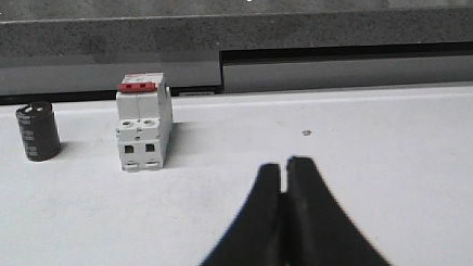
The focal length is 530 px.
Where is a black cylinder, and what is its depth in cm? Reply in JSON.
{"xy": [37, 127], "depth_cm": 46.7}
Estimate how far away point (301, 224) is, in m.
0.087
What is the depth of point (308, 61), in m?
0.591
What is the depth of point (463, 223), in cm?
39.5
